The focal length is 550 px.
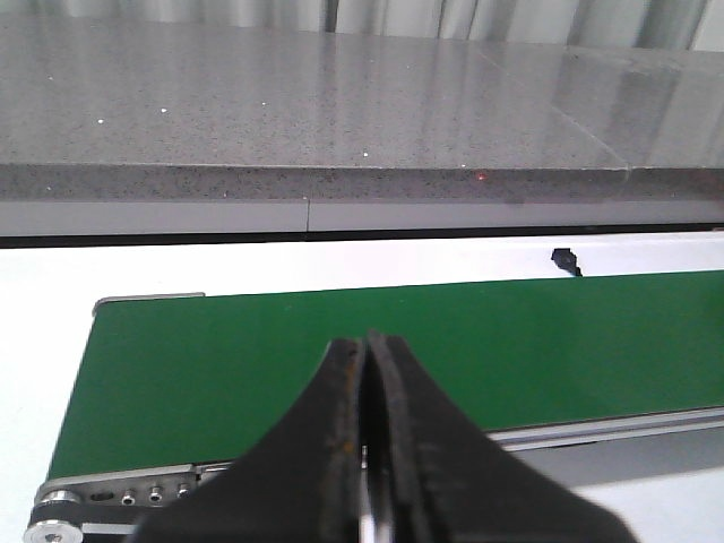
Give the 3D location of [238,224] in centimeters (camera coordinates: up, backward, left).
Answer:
(2.4, -62.2, 14.0)

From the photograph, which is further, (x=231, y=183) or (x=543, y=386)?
(x=231, y=183)

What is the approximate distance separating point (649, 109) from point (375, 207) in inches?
19.76

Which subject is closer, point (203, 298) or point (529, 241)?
point (203, 298)

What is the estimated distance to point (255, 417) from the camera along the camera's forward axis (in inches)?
13.49

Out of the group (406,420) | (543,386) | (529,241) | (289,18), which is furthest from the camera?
(289,18)

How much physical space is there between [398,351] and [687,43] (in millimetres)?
1451

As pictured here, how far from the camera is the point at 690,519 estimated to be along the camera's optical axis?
0.371 metres

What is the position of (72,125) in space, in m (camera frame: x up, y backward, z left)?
(0.135, -0.621, 0.322)

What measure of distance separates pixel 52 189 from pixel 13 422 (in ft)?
0.803

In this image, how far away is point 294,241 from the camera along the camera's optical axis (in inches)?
25.20

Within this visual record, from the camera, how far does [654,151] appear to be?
27.65 inches

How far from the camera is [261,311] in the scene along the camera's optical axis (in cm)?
42.6

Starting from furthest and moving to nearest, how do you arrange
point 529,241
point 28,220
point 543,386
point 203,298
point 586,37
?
point 586,37 > point 529,241 > point 28,220 > point 203,298 > point 543,386

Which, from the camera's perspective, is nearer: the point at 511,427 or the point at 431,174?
the point at 511,427

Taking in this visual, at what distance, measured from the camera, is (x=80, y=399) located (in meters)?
0.344

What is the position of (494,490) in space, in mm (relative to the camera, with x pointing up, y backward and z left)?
(-28, -64, -15)

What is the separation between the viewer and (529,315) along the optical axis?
44.7cm

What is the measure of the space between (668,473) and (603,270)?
279 millimetres

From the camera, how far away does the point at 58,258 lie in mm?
572

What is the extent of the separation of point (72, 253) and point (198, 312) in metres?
0.245

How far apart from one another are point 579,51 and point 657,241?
622 mm

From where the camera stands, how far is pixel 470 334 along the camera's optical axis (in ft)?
1.382
